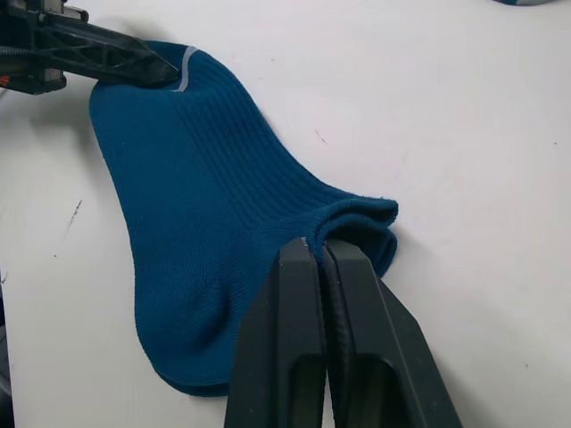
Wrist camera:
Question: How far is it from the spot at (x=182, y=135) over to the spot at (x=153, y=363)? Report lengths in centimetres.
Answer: 11.1

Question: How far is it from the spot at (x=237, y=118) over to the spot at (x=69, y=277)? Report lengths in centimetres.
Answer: 11.6

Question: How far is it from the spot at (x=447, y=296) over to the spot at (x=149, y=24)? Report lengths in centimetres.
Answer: 29.9

